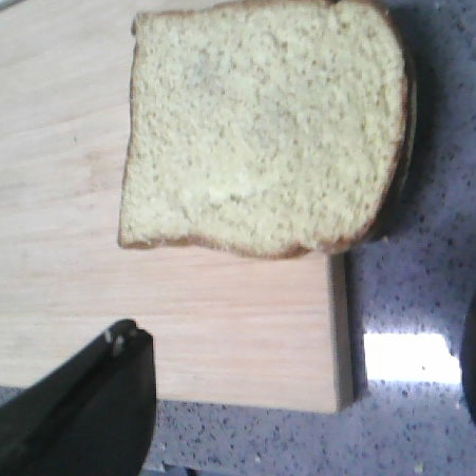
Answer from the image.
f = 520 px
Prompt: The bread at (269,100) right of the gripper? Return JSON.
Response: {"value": false}

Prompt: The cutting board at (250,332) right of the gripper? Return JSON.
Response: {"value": false}

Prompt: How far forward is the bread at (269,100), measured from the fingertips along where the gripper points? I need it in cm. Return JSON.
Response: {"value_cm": 12.8}

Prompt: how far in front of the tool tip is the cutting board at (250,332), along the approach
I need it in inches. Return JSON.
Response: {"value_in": 4.2}

